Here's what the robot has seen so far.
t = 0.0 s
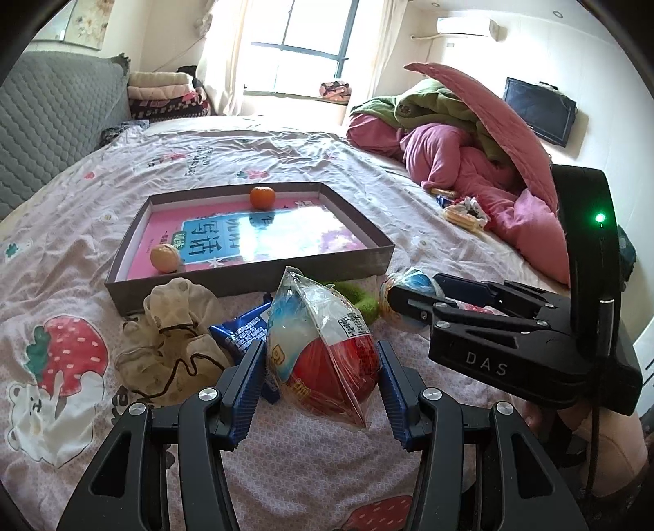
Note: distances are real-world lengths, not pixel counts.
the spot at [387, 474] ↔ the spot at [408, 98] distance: 1.07 m
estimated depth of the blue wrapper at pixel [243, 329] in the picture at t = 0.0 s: 0.17 m
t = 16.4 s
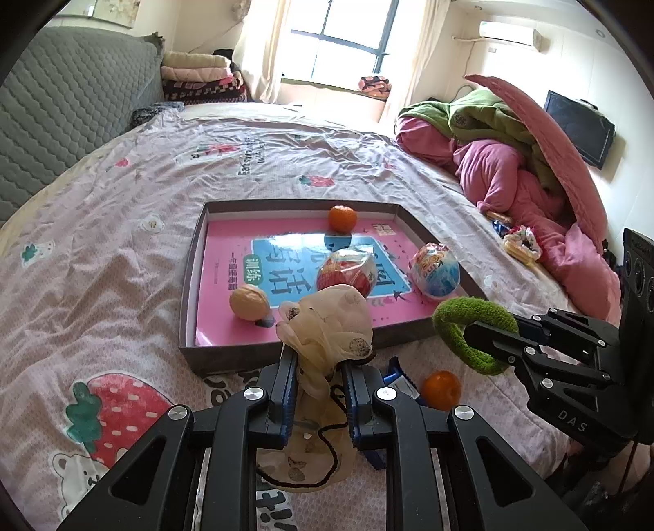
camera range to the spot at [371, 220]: 0.39 m
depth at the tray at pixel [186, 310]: 0.18 m
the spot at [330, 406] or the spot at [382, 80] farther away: the spot at [382, 80]
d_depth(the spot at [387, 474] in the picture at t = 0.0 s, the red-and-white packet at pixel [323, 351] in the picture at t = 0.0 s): 0.04 m
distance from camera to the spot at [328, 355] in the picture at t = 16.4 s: 0.10 m
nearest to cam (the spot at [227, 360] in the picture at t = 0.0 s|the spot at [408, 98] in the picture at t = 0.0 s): the spot at [227, 360] in the picture at t = 0.0 s
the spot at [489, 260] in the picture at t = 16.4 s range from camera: 0.40 m
